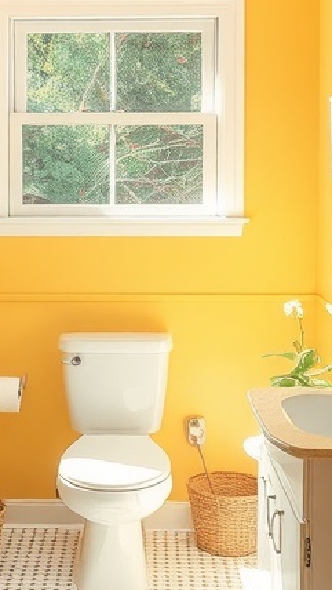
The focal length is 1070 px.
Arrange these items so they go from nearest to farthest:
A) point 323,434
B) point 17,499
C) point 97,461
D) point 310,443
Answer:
point 310,443 < point 323,434 < point 97,461 < point 17,499

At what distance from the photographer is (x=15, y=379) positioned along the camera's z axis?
405 cm

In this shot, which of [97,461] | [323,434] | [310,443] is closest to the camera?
[310,443]

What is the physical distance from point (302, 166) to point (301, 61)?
0.41 meters

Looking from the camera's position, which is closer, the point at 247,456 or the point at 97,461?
the point at 97,461

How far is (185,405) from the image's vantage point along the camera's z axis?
4.29m

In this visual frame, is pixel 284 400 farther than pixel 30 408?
No

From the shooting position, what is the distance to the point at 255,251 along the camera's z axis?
426cm

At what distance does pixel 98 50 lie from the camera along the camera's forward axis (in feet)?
13.9

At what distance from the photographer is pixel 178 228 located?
4.21m

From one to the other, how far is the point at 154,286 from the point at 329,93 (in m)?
1.00

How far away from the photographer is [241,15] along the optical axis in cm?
417

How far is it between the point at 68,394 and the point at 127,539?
665 mm

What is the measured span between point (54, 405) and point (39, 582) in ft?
2.52

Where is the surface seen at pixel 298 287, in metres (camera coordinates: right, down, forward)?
(0.52, -0.03, 4.27)

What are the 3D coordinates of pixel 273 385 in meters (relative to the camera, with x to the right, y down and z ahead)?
(0.35, 0.29, 3.50)

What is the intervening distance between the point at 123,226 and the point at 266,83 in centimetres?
79

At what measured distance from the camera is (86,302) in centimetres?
425

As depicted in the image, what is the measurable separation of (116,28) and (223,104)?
523mm

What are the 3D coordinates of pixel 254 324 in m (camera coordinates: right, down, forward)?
(0.35, 0.12, 4.28)

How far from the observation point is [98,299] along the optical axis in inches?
167

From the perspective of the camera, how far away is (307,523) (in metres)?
2.45

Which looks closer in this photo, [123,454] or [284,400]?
[284,400]
